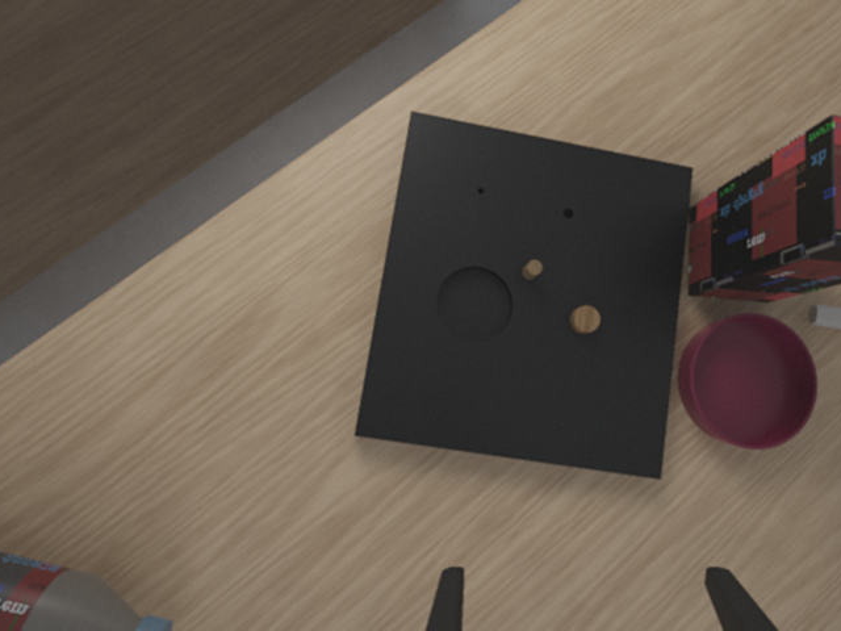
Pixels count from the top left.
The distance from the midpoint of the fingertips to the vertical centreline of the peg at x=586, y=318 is 0.121m.
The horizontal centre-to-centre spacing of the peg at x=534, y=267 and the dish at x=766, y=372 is 0.167m.
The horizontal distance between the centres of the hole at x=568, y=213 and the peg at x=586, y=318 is 0.073m.
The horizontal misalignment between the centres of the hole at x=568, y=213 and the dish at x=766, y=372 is 0.167m.
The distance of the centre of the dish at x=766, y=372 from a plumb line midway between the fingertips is 0.198m.
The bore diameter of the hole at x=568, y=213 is 0.007m.
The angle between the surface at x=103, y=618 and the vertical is 38°.
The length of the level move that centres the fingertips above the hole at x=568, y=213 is 0.181m.
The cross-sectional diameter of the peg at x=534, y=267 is 0.010m.
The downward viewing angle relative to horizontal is 82°.
